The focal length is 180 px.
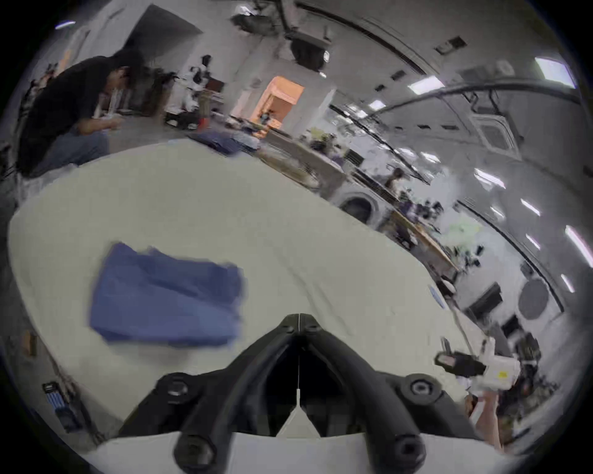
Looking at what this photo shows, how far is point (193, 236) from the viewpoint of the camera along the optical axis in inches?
14.02

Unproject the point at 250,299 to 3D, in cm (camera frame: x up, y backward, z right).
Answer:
(-12.0, -32.2, -9.1)

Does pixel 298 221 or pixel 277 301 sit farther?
pixel 298 221

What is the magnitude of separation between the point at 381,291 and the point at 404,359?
0.270 m

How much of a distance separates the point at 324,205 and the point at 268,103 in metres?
5.996

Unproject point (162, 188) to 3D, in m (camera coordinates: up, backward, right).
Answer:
(0.142, -0.397, -0.383)

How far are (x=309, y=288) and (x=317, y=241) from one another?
252 millimetres

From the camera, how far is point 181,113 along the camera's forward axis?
7.269ft

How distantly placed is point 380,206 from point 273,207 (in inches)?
51.14

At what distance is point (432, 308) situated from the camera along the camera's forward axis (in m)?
0.674

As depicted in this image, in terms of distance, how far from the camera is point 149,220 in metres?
0.306

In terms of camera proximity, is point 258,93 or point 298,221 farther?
point 258,93

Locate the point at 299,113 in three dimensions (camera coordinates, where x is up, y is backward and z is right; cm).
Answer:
(425.2, -506.3, 8.2)

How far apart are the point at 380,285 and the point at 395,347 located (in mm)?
271

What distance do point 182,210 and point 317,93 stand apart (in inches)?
257.83

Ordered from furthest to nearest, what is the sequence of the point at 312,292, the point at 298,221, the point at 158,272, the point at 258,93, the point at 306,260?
the point at 258,93 → the point at 298,221 → the point at 306,260 → the point at 312,292 → the point at 158,272

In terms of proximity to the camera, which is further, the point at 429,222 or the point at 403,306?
the point at 429,222

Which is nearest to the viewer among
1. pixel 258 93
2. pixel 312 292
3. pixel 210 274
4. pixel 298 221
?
pixel 210 274

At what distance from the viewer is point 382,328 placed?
424 mm

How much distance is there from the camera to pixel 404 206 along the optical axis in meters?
2.092

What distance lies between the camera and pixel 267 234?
20.33 inches

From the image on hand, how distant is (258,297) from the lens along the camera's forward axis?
1.102ft

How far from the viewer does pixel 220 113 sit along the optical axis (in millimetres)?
4394
